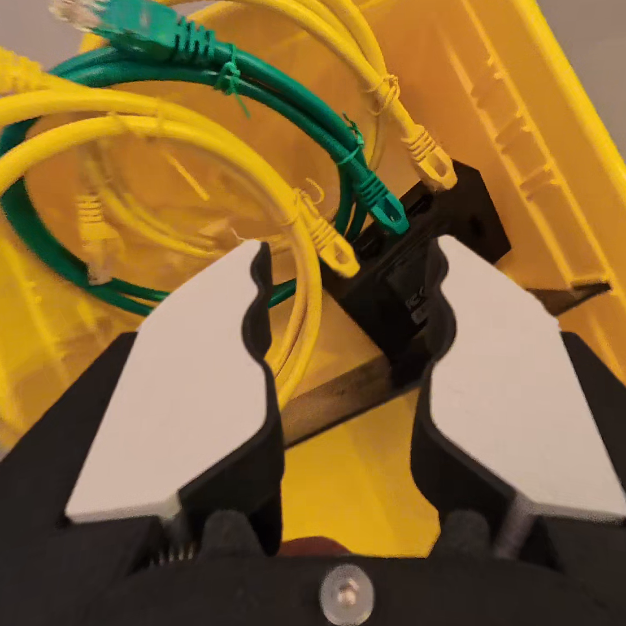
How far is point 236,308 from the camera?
99 millimetres

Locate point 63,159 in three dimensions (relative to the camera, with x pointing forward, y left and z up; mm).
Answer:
(172, 91, 58)

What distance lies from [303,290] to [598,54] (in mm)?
217

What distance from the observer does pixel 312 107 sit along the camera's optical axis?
14.8cm

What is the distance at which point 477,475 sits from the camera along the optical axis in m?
0.065

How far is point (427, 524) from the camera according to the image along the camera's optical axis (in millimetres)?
242

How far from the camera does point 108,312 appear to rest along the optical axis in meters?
0.217

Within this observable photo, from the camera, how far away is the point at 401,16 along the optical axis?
0.181 metres

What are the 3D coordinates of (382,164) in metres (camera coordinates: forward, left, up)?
(0.236, -0.038, 0.081)

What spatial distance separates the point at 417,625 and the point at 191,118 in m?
0.136

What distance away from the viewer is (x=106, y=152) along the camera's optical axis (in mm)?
151

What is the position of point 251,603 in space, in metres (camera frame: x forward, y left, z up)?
(0.052, 0.006, -0.030)

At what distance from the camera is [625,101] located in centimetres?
22.9

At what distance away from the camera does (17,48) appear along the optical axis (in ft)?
0.866

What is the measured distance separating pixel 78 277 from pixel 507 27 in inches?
7.29
